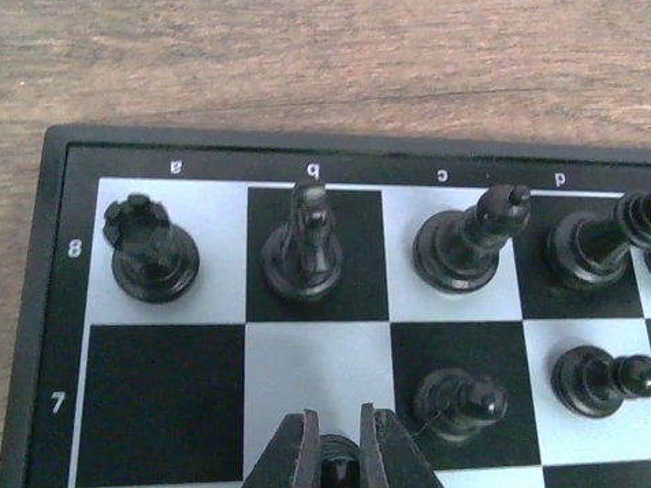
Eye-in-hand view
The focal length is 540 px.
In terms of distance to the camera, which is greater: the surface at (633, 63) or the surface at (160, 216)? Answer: the surface at (633, 63)
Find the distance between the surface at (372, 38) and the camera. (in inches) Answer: roughly 6.4 inches
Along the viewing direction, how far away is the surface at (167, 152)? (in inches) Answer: roughly 4.9 inches
